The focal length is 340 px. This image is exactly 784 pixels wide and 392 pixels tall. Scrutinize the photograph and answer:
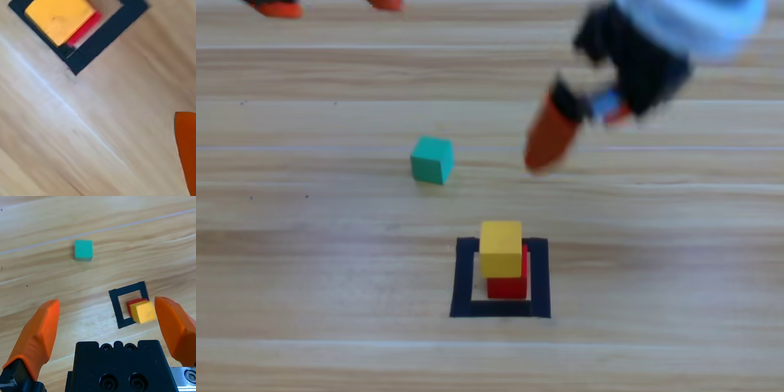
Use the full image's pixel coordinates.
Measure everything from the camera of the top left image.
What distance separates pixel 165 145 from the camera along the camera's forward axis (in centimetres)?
37.1

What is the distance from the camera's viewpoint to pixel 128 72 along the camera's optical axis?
0.356 m

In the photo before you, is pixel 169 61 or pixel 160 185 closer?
pixel 169 61

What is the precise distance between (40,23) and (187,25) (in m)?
0.153

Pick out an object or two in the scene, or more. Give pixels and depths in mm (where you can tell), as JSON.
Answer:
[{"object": "red block", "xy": [86, 28]}, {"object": "yellow block", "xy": [58, 11], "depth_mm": 268}]

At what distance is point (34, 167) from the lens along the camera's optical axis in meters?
0.381

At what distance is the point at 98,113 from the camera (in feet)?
1.200

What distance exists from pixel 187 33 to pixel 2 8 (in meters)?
0.189

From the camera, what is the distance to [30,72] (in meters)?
0.359

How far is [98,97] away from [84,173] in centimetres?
8.9

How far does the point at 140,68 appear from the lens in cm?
35.5

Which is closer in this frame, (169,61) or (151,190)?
(169,61)

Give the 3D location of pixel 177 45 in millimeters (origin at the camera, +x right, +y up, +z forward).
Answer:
(78, 52, 349)

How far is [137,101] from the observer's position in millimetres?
362

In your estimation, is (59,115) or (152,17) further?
(59,115)

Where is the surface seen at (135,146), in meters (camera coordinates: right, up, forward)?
(0.040, -0.052, 0.372)

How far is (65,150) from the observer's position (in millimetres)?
376

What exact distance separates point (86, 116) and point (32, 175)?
3.71 inches
